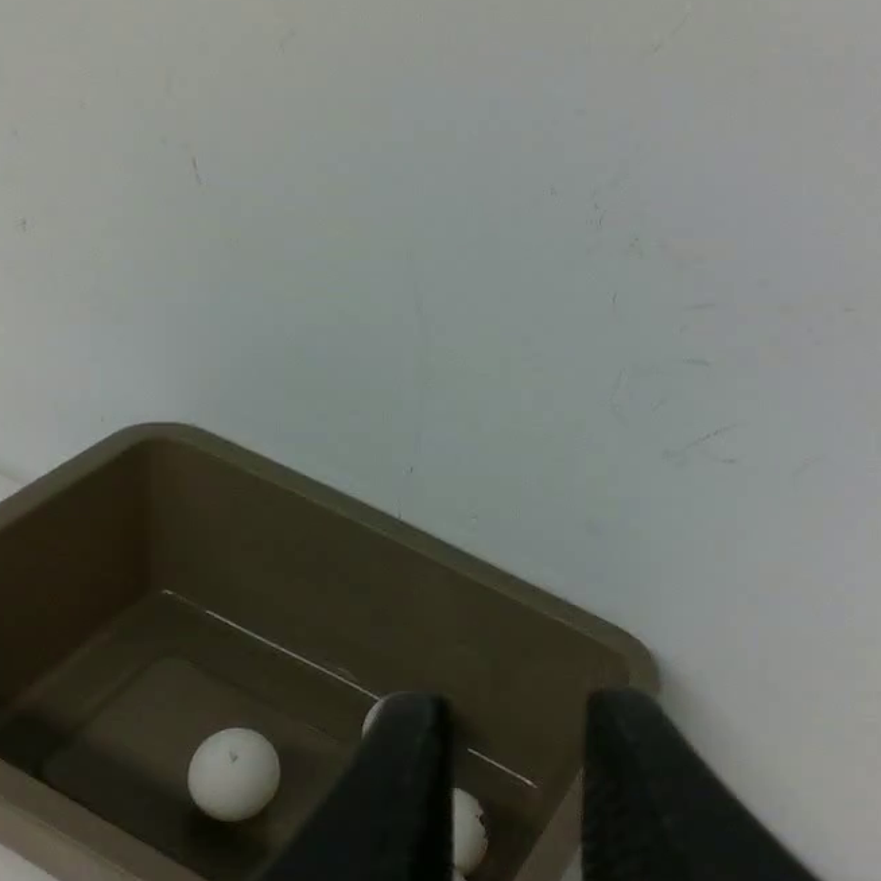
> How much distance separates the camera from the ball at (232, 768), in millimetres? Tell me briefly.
From where the picture was taken, the ball at (232, 768) is about 546 millimetres away.
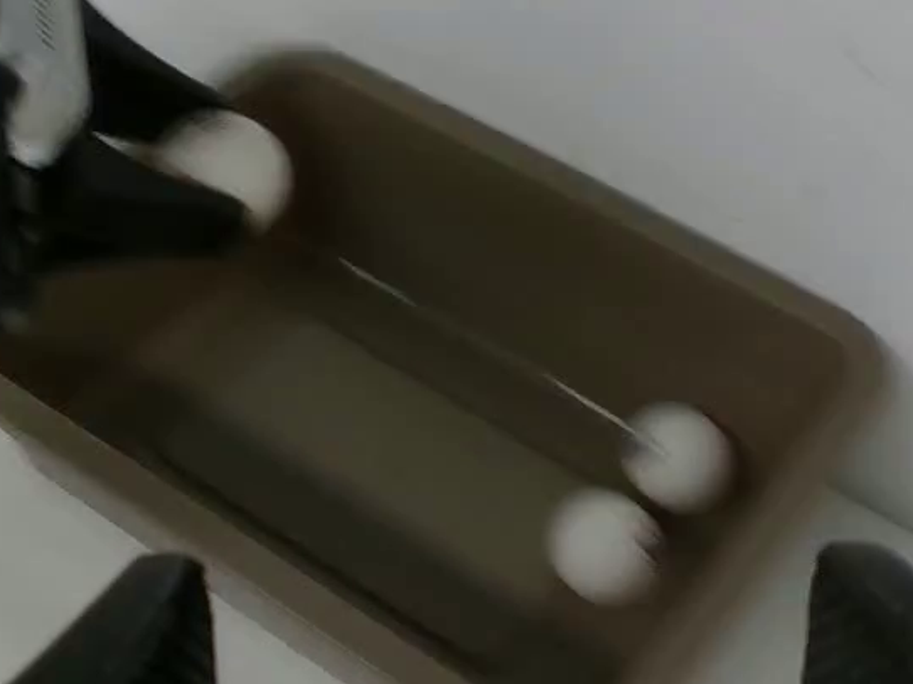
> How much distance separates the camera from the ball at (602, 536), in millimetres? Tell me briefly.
From where the picture was taken, the ball at (602, 536) is about 414 millimetres away.
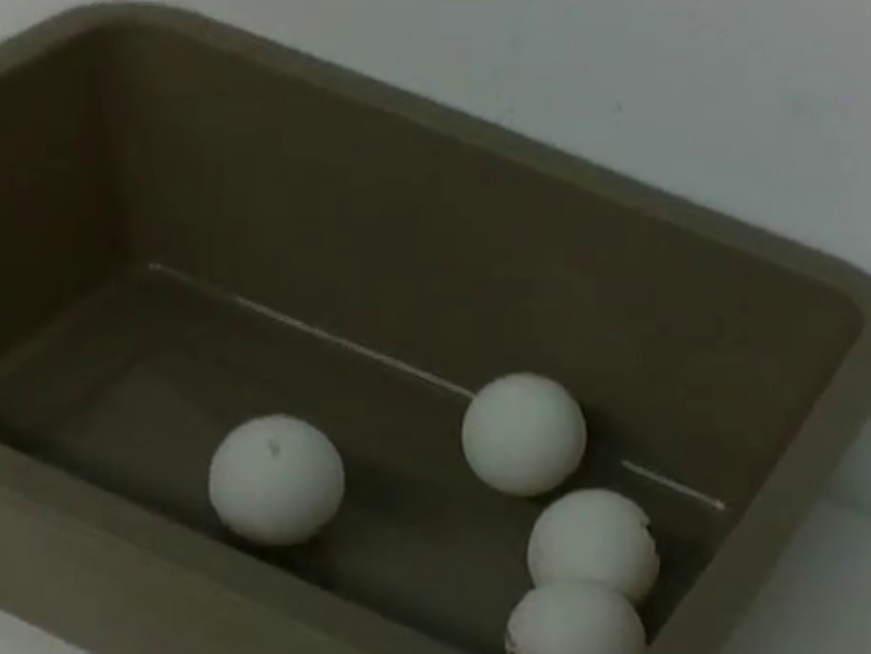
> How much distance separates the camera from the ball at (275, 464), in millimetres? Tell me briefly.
From where the picture was taken, the ball at (275, 464) is about 511 millimetres away.
